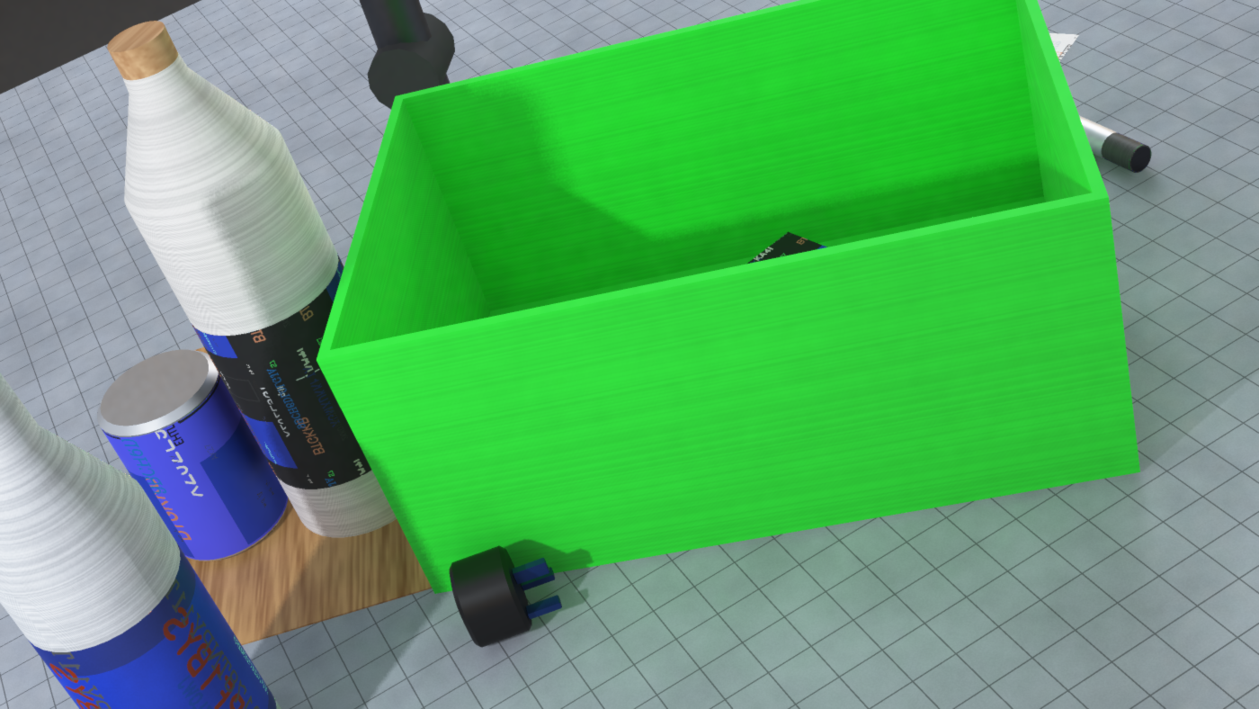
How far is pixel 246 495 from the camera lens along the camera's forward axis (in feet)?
3.101

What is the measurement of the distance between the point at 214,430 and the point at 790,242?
0.346 m

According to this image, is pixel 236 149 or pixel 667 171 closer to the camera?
pixel 236 149

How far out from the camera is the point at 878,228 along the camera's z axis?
1.033 m

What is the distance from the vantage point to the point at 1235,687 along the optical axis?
70.4 cm

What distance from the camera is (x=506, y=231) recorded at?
104.5 cm

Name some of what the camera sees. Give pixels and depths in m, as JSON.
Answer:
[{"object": "battery", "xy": [1116, 147], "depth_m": 1.013}, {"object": "bottle", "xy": [245, 272], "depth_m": 0.834}]

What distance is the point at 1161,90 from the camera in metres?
1.077

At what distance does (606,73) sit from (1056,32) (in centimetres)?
38.6

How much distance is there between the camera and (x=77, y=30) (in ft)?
11.949

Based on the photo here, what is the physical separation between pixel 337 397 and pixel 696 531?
20.1cm

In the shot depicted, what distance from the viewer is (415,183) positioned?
97.8 centimetres

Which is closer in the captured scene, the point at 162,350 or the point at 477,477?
the point at 477,477

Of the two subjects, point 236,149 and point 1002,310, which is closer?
point 1002,310

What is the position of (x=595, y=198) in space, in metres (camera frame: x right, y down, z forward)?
(-0.021, -0.099, 1.027)

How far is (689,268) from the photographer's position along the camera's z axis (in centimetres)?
105.8

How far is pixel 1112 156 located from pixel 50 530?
67.4 cm

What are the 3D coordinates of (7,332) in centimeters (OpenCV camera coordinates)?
(-48.4, -1.7, 125.5)
